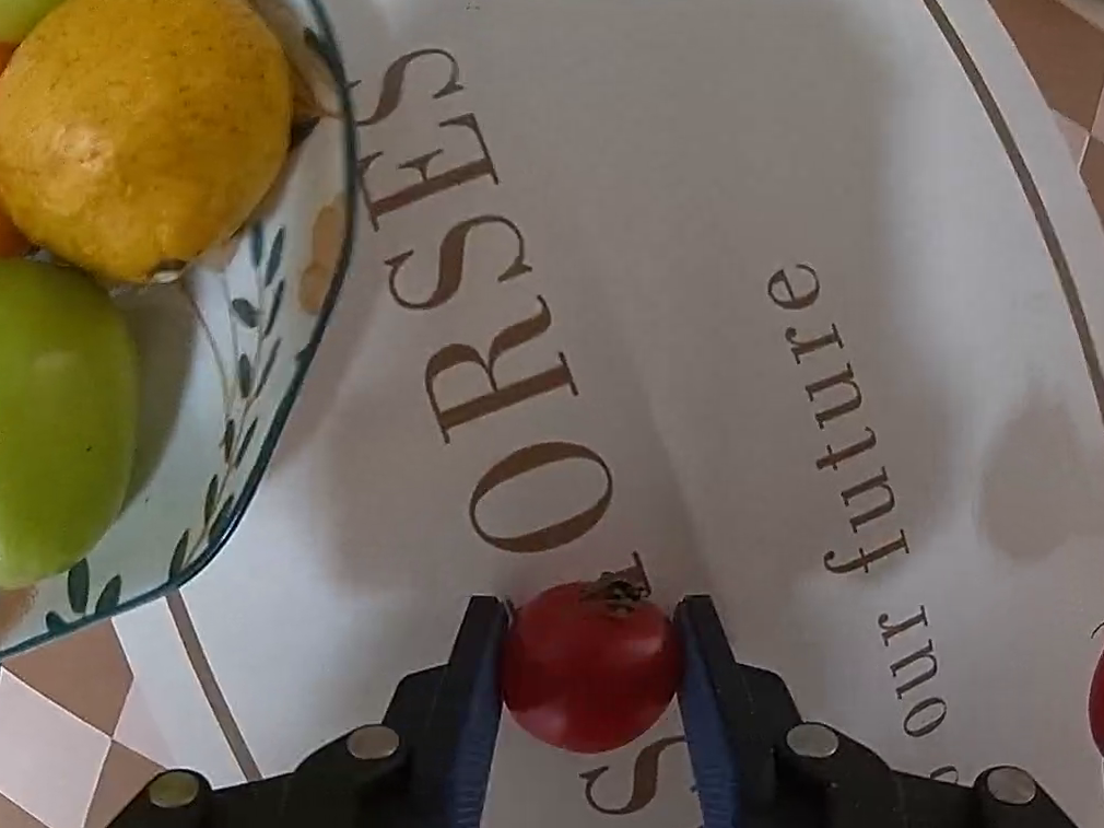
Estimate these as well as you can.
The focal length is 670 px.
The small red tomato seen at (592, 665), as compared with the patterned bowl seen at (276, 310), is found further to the right in the image.
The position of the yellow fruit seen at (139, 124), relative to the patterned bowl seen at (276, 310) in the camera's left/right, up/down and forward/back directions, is 1.7 centimeters to the left, 2.9 centimeters up and 3.2 centimeters back.
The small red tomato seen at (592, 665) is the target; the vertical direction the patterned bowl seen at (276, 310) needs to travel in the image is down.
